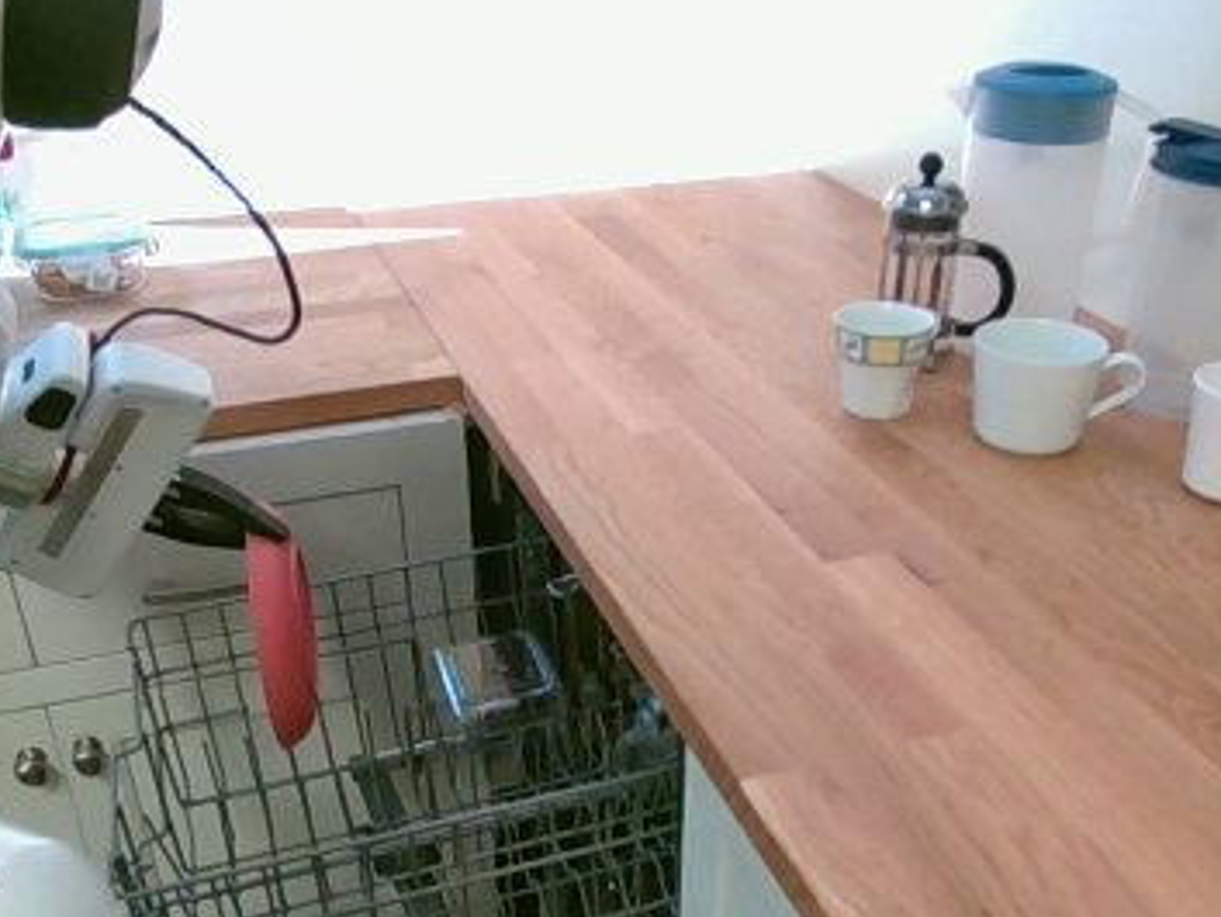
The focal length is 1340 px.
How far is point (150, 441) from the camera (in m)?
0.90
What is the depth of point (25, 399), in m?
0.84
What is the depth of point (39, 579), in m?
0.96
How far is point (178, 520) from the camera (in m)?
0.96
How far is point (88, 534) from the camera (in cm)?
94.0
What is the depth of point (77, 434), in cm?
86.7
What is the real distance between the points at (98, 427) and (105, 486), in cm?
4.8
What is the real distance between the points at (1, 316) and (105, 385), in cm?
8.4
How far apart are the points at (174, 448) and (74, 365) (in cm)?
8.7
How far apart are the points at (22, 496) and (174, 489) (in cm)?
10.3
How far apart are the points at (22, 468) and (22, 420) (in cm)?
3.4
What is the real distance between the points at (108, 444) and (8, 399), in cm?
6.7
